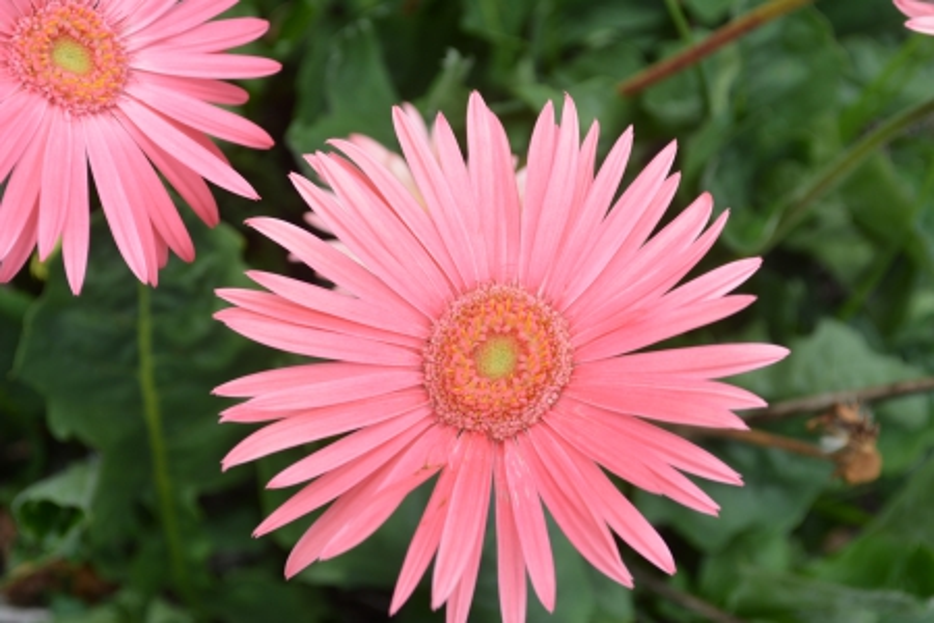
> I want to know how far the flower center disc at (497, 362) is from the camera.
27.6 centimeters
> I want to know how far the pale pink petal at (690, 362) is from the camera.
24.7 centimeters
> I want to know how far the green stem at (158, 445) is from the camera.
32.3 centimeters
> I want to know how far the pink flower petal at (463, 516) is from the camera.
24.9 centimeters
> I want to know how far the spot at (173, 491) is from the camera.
33.1 centimeters
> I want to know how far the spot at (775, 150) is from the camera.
36.1 centimeters
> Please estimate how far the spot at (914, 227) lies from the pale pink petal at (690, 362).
12.8 centimeters
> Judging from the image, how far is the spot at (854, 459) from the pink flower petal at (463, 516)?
8.6 centimeters
